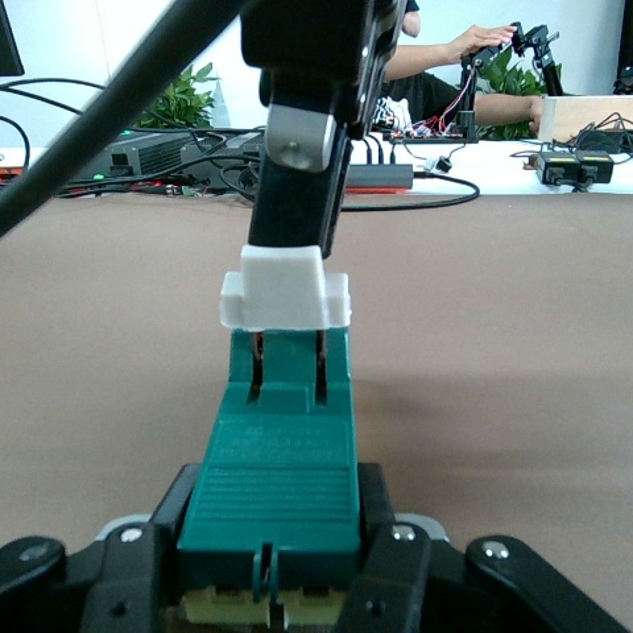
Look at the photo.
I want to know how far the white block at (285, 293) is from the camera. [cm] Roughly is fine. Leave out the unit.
15
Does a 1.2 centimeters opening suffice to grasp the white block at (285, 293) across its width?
No.
